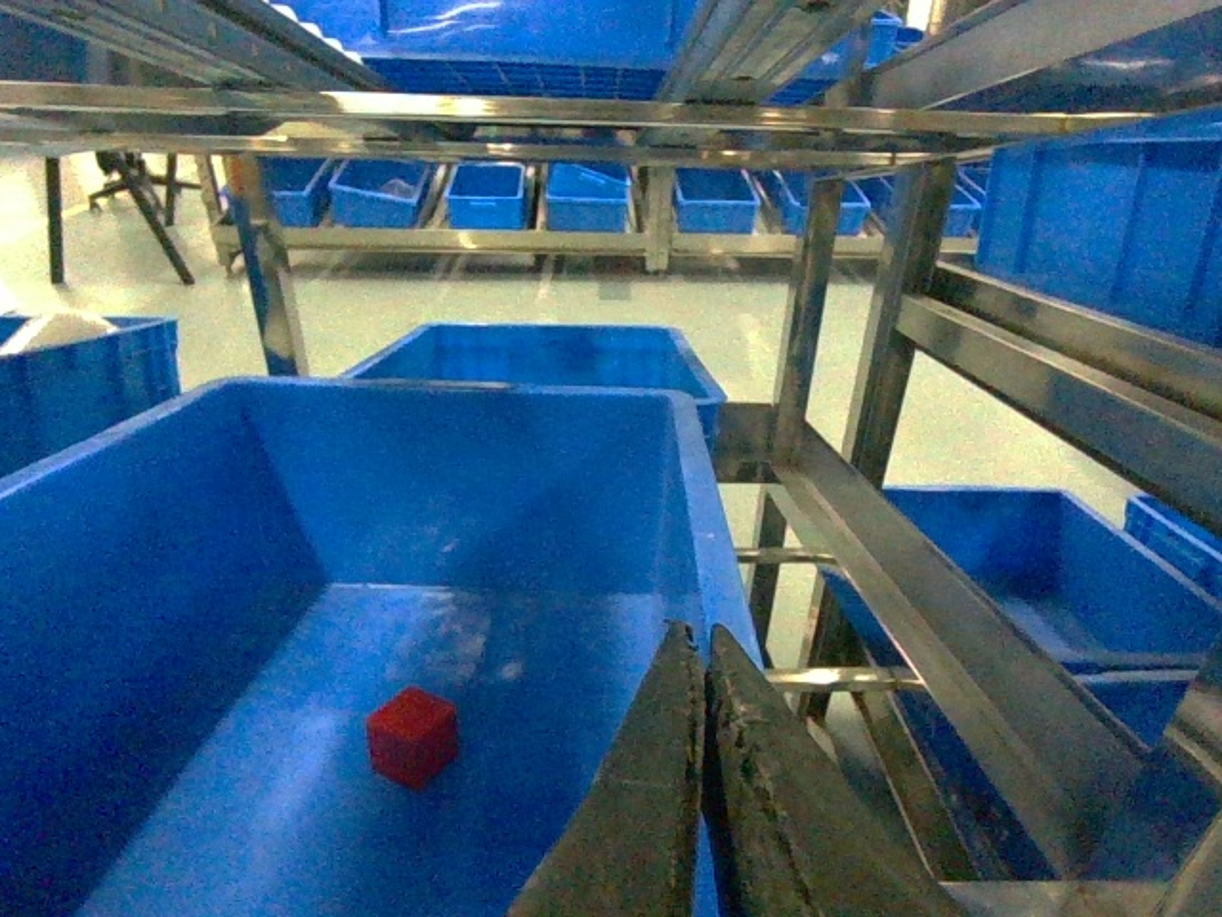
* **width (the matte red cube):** 2.1 in
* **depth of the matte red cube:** 16.1 in
